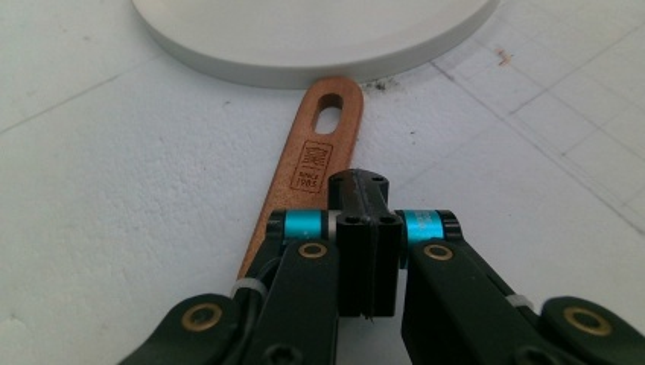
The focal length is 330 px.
Can you tell me whether the spot at (368, 242) or the spot at (333, 117) is closer to the camera? Use a full sentence. Answer: Weighing the spot at (368, 242) against the spot at (333, 117) for camera distance, the nearer is the spot at (368, 242).
Please compute the straight-line distance between the flat wooden utensil handle seen at (317, 163) and the spot at (522, 184). Use a full sentence. Answer: The actual distance between the flat wooden utensil handle seen at (317, 163) and the spot at (522, 184) is close to 0.073 m.
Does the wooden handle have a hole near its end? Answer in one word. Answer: Yes
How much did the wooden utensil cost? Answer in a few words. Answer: Can't tell from the photo.
Give me the direct distance from the spot at (368, 242) to the spot at (57, 317). Use a full sentence. Answer: Taking depth into account, the spot at (368, 242) and the spot at (57, 317) are 0.107 m apart.
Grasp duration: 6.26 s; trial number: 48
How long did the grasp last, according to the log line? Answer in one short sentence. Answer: The grasp lasted 6.26 s.
Need the farther of the spot at (522, 184) and the spot at (466, 73) from the camera. Use a full sentence. Answer: Of the spot at (522, 184) and the spot at (466, 73), the more remote from the camera is the spot at (466, 73).
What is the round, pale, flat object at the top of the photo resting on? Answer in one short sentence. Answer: It is resting on a white surface with faint lines.
